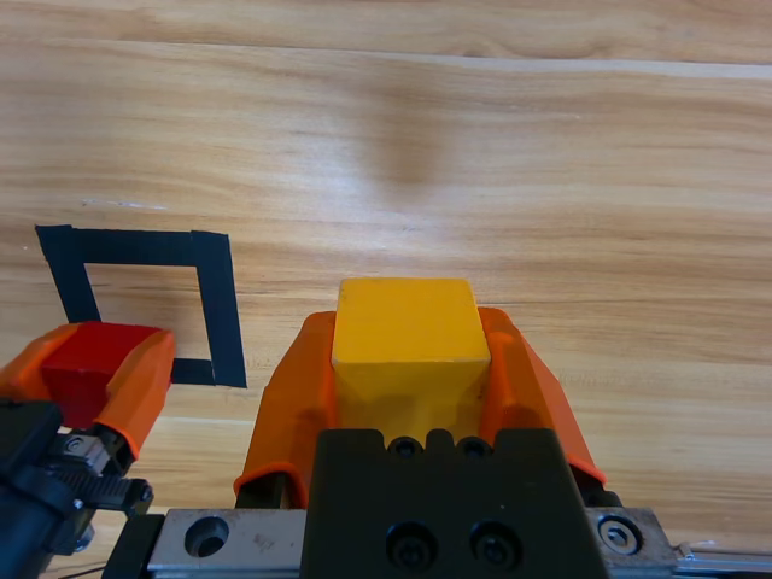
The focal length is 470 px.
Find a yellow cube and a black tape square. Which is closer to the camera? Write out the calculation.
Yellow cube: pixel (411, 356), depth: about 11.7 cm
Black tape square: pixel (70, 247), depth: about 25.1 cm
Depths: 11.7 < 25.1
Answer: yellow cube
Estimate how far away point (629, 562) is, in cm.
7.1
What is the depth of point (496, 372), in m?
0.113
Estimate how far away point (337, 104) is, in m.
0.212
